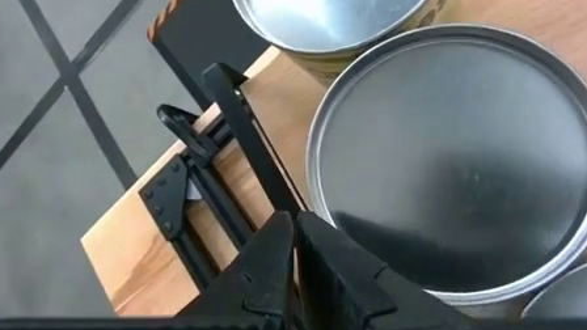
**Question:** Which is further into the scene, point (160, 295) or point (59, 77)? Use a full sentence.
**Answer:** Comparing how far point (160, 295) and point (59, 77) are from the camera, the farther is point (59, 77).

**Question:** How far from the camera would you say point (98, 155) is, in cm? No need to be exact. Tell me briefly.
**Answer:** Along the camera's viewing axis, point (98, 155) is 155 centimeters out.

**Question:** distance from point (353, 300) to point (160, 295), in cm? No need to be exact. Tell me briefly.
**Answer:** distance from point (353, 300) to point (160, 295) is roughly 40 centimeters

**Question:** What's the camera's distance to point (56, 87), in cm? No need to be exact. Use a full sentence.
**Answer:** From the look of it, point (56, 87) is 167 centimeters from the camera.

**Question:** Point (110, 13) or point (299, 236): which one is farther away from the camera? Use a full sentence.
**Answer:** Ranking point (110, 13) and point (299, 236) by depth, the farther comes out as point (110, 13).

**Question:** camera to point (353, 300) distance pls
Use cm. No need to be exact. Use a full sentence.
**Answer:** In this image, the depth of point (353, 300) is roughly 6 centimeters.

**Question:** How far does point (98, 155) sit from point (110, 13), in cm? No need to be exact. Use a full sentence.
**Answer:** In the real scene, point (110, 13) and point (98, 155) are separated by 56 centimeters, point to point.

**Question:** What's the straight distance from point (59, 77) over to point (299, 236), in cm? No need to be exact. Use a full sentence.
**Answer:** A straight line from point (59, 77) to point (299, 236) would be 190 centimeters long.

